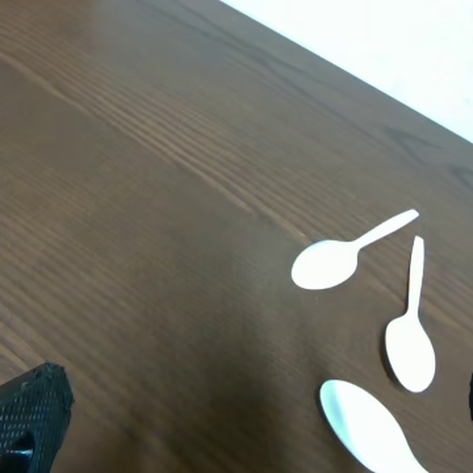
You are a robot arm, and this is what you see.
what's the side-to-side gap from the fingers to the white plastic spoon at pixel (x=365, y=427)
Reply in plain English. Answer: About 5.6cm right, I think.
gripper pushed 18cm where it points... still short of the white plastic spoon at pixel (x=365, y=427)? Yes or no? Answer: No
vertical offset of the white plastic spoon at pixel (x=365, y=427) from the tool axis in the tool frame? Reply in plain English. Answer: That's 12.7cm down, gripper frame.
